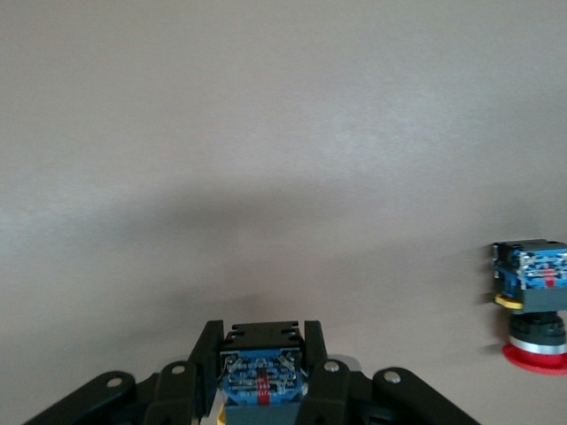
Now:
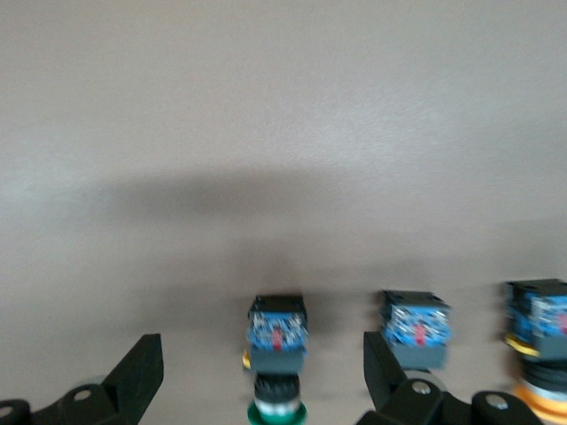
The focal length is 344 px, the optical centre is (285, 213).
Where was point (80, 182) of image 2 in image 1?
[190, 171]
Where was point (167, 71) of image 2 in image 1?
[269, 53]
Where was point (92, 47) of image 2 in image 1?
[194, 38]
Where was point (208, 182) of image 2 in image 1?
[317, 156]
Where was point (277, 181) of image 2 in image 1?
[384, 148]
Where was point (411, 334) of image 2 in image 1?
[541, 276]
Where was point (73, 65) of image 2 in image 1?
[176, 58]
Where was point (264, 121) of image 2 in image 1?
[366, 91]
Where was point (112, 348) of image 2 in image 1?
hidden
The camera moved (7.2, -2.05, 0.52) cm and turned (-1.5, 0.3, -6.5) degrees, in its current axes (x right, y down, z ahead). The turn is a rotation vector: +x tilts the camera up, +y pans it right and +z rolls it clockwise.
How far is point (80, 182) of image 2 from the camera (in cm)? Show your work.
In image 1: (190, 171)
Lens distortion: small
Without the rotation = (190, 171) rotated by (1.5, -0.3, 6.5) degrees = (194, 151)
Shift in x = 194 - 80 = 114 px
Pixels from centre = 194 - 285 = -91 px
Depth = (focal length * move right - pixels from centre * move ahead) / shift = (344 * 7.2 - (-91) * 0.52) / 114 = (2476.8 - (-47.32)) / 114 = 2524.12 / 114 = 22.1 cm
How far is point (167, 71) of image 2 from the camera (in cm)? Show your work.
In image 1: (269, 53)
Lens distortion: small
Without the rotation = (269, 53) rotated by (1.5, -0.3, 6.5) degrees = (286, 41)
Shift in x = 286 - 167 = 119 px
Pixels from centre = 286 - 285 = 1 px
Depth = (focal length * move right - pixels from centre * move ahead) / shift = (344 * 7.2 - 1 * 0.52) / 119 = (2476.8 - 0.52) / 119 = 2476.28 / 119 = 20.8 cm
